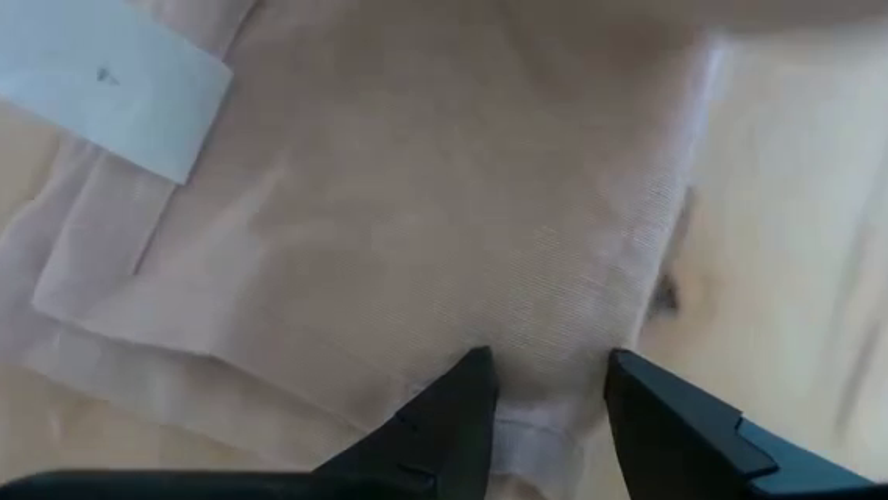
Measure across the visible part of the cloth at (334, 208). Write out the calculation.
Real size ~ 13.3 cm
Edges: (60, 154), (656, 273)
Size in pixels = sqrt((656 - 60)**2 + (273 - 154)**2) = 608 px
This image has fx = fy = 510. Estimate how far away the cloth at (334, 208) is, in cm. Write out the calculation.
Depth = focal length * real size / size in pixels = 510 * 13.3 / 608 = 11.2 cm
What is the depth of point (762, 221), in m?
0.122
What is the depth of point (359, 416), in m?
0.107
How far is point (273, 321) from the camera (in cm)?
10.8
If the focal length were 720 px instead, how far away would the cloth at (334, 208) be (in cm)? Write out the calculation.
Depth = focal length * real size / size in pixels = 720 * 13.3 / 608 = 15.8 cm
